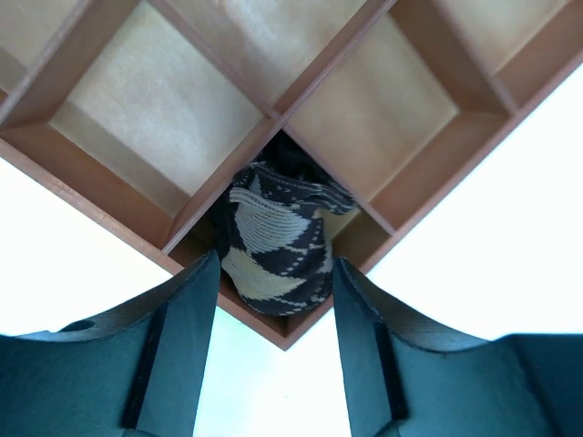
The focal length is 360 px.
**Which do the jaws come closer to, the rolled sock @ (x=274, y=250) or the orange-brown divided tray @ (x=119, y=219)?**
the rolled sock

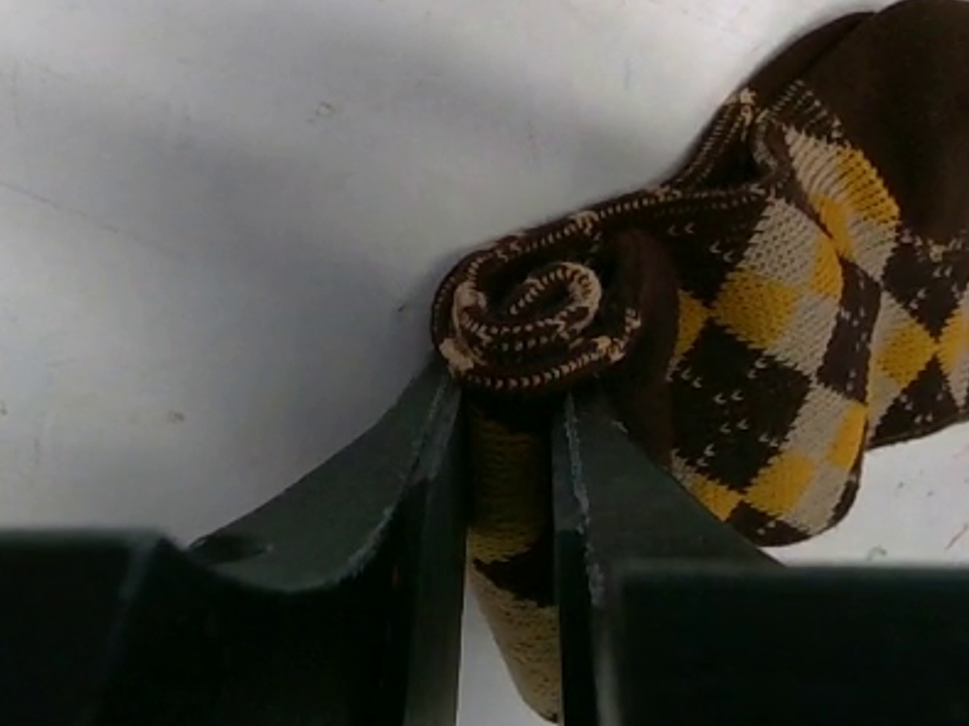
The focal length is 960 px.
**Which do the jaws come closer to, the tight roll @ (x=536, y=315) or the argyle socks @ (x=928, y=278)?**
the tight roll

